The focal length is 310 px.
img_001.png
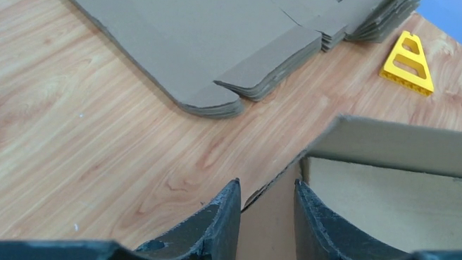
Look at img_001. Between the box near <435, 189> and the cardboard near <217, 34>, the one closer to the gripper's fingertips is the box.
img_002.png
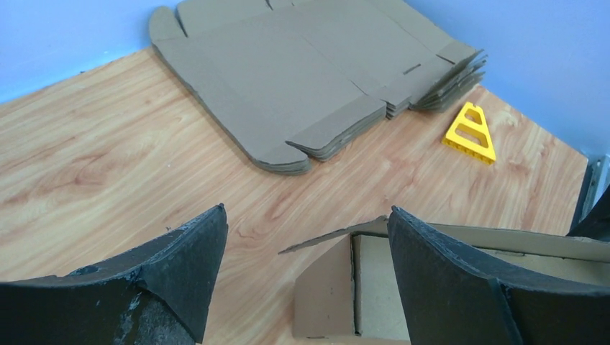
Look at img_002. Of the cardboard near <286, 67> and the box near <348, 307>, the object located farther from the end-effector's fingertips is the cardboard.
